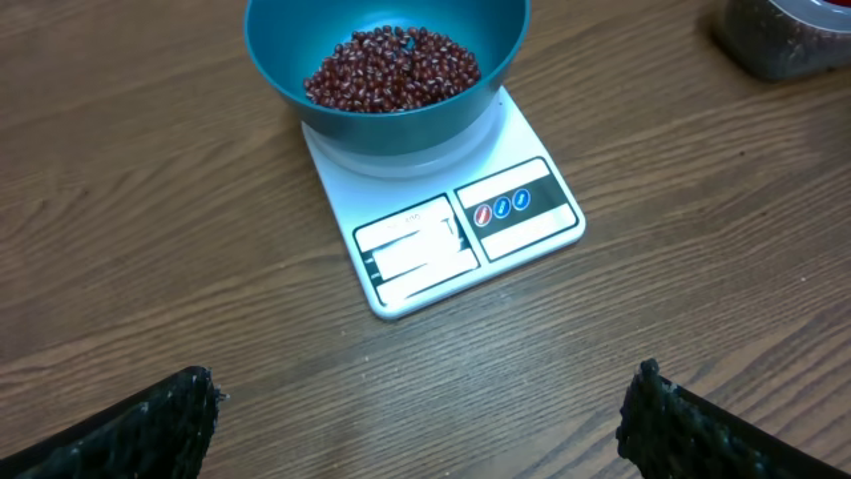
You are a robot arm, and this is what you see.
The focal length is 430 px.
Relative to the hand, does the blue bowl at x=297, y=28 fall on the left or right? Left.
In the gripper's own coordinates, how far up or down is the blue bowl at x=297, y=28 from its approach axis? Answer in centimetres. Up 7.3 cm.
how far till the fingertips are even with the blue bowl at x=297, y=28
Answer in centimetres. 25.2 cm.
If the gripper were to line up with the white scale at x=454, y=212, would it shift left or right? Right.
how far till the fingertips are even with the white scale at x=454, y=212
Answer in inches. 7.7 in.
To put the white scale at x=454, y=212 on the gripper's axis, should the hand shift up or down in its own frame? Down.
